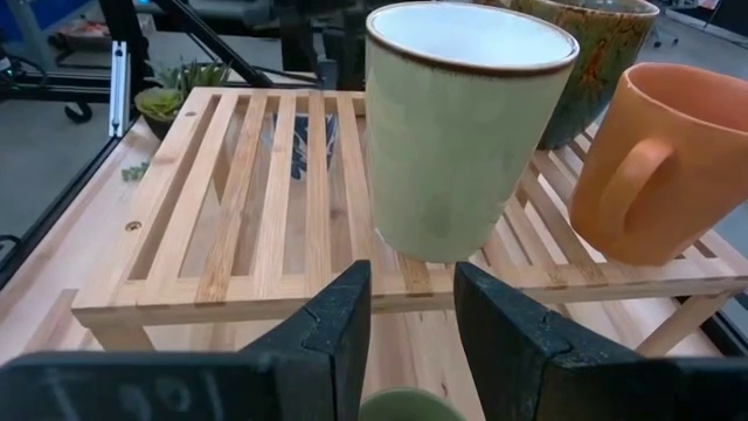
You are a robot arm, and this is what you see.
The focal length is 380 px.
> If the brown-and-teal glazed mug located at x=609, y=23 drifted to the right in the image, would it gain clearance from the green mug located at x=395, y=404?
yes
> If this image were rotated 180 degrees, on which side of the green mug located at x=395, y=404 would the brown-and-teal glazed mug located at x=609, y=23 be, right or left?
left
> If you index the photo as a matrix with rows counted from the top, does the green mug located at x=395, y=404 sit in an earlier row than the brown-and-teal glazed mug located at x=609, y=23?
no
